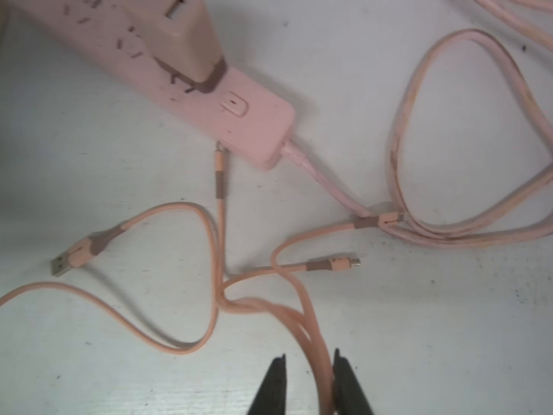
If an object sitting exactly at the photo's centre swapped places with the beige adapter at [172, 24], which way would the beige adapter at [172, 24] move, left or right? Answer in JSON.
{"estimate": "right"}
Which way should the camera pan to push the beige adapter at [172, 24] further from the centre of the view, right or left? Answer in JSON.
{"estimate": "right"}
